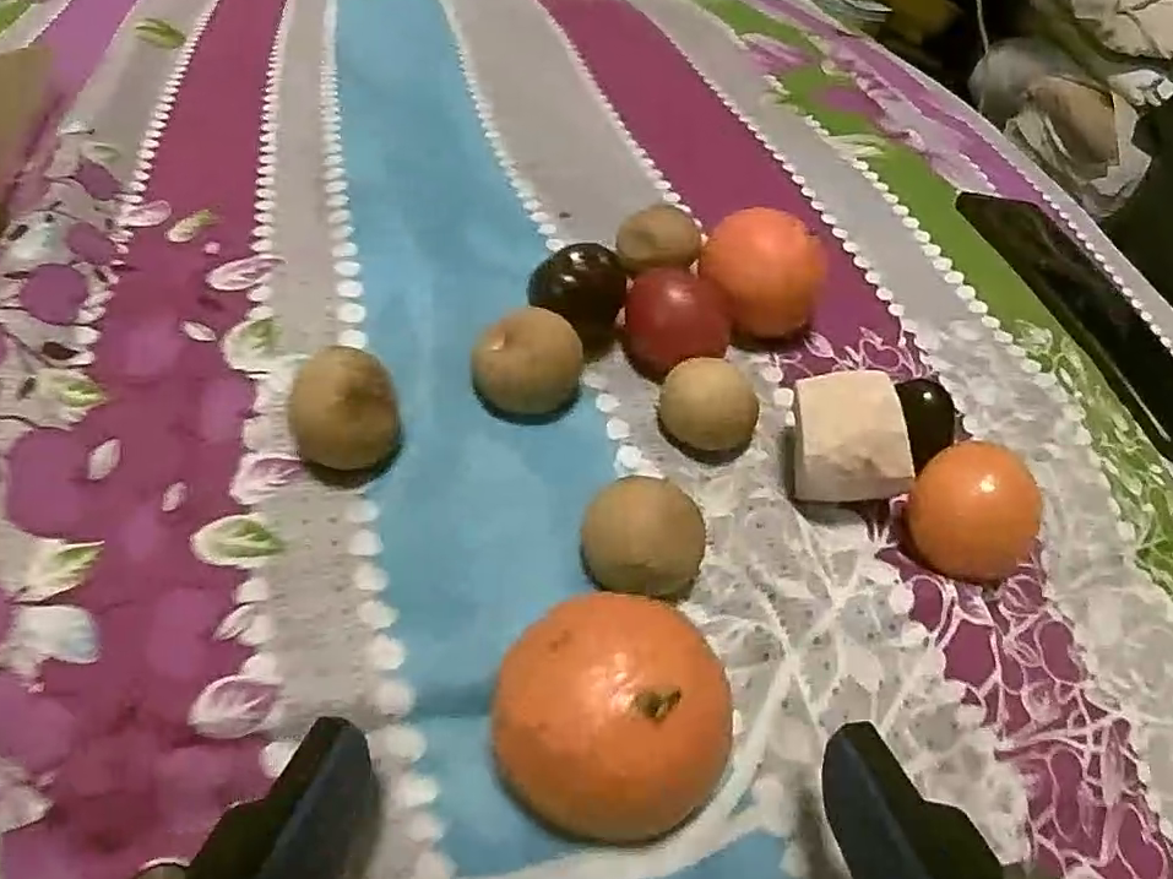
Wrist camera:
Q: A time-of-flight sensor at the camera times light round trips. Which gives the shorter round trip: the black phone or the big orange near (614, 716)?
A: the big orange
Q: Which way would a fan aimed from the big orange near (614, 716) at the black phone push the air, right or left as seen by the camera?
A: right
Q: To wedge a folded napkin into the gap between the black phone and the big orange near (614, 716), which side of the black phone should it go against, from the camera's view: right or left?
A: left
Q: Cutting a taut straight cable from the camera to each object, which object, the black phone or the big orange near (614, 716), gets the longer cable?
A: the black phone
